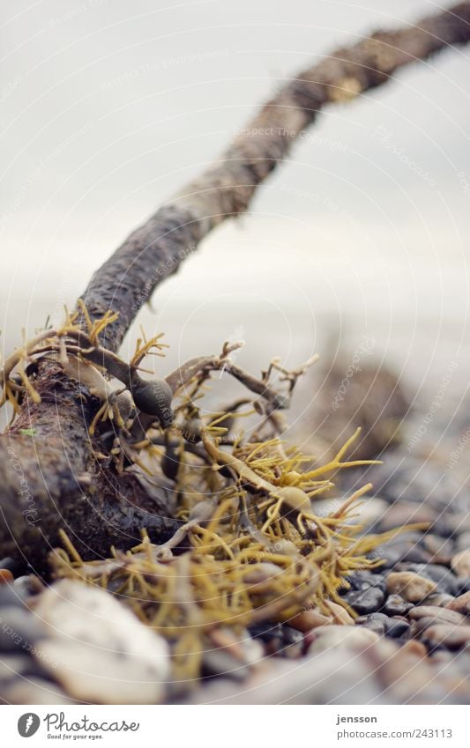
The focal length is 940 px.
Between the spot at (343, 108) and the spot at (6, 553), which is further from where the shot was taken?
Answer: the spot at (343, 108)
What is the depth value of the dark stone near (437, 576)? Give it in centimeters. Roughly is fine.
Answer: 42 centimetres
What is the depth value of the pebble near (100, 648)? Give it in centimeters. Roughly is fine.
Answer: 35 centimetres
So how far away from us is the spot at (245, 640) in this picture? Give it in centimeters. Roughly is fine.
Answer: 35 centimetres
